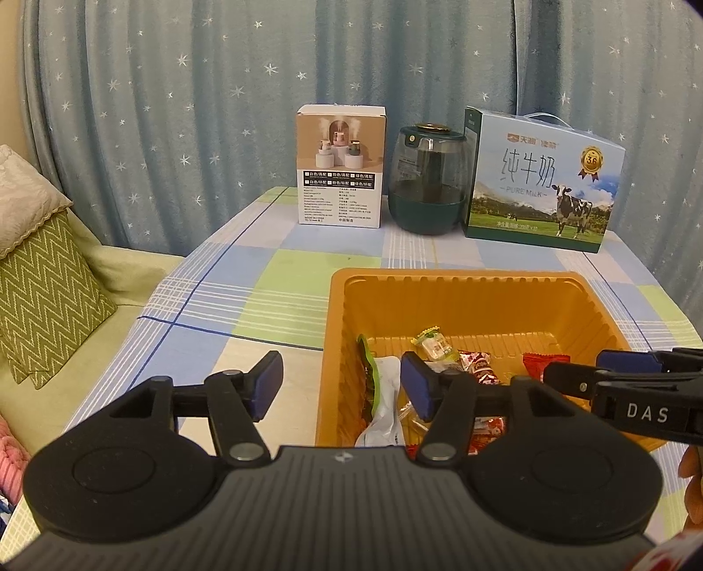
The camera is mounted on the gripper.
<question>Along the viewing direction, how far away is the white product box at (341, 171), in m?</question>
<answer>0.475 m.</answer>
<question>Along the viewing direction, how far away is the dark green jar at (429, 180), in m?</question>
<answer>0.449 m.</answer>
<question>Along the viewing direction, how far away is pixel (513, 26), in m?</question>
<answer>0.405 m.</answer>
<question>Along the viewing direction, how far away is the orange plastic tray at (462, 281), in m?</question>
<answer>0.292 m.</answer>
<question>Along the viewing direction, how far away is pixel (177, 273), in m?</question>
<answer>0.408 m.</answer>
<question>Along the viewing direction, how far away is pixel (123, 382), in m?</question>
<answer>0.259 m.</answer>
